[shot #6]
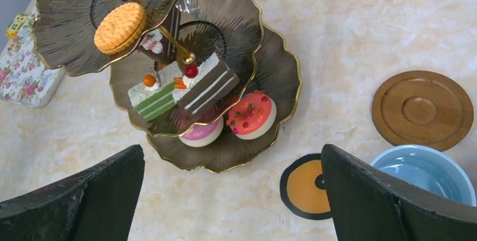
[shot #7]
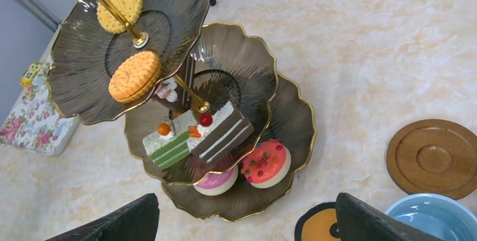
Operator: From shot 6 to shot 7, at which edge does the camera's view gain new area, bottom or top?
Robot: top
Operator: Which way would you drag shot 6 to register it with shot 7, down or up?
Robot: down
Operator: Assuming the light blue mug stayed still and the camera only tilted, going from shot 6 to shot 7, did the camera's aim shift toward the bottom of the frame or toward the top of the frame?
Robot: toward the top of the frame
